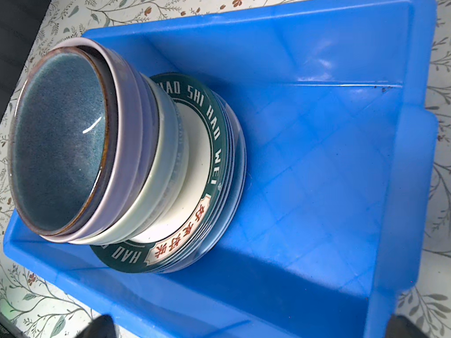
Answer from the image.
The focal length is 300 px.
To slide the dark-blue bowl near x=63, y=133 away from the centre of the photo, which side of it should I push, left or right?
right
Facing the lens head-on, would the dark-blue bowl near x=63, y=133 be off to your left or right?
right
